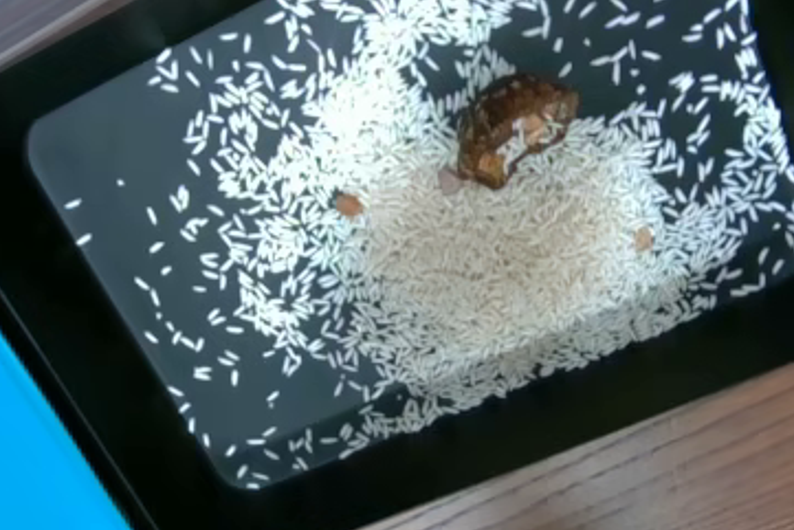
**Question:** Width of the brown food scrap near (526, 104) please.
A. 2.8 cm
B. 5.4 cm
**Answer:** A. 2.8 cm

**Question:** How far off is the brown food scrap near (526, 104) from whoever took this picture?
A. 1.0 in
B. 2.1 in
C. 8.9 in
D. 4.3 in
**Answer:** C. 8.9 in

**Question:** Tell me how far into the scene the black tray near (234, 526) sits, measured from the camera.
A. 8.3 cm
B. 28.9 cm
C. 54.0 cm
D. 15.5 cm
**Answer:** B. 28.9 cm

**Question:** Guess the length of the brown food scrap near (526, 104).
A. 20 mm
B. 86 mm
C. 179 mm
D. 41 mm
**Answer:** D. 41 mm

